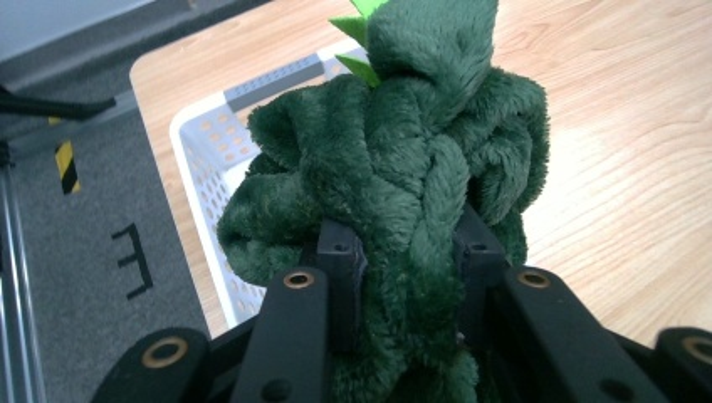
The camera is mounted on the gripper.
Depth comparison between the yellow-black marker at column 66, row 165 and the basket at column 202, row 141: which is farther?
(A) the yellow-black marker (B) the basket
A
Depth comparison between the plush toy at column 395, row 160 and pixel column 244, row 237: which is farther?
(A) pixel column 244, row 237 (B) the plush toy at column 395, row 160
A
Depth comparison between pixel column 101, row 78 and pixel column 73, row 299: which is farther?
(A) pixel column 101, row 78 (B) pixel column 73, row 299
A
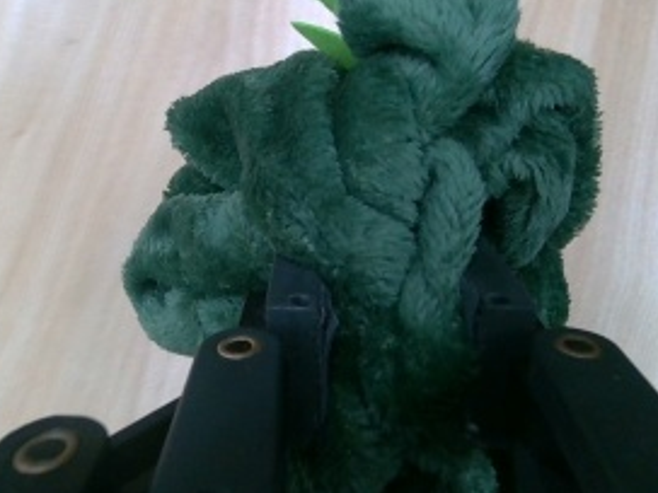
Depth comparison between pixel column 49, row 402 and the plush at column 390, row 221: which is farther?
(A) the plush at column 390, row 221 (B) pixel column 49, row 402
B
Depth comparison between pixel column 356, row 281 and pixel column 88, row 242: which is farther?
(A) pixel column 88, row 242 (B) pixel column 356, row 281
A
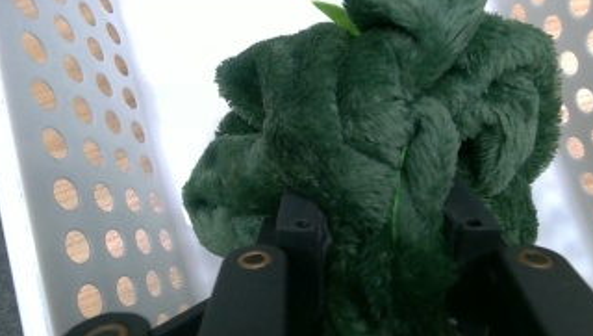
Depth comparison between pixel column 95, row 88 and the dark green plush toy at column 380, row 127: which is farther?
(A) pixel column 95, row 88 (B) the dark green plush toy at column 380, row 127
A
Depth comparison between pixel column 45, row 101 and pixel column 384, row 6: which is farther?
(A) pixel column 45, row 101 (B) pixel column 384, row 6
A
